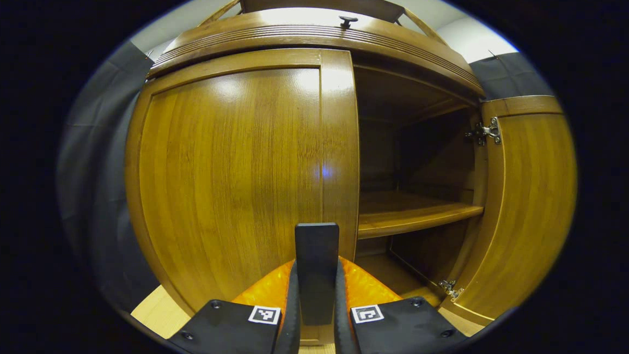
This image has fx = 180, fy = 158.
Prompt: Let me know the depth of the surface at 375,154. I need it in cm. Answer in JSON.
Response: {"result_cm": 48.9}

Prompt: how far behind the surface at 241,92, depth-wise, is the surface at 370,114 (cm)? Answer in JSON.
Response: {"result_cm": 26.4}

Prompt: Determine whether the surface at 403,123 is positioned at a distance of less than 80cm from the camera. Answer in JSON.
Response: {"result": true}

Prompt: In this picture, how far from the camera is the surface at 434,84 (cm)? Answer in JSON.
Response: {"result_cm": 16.9}

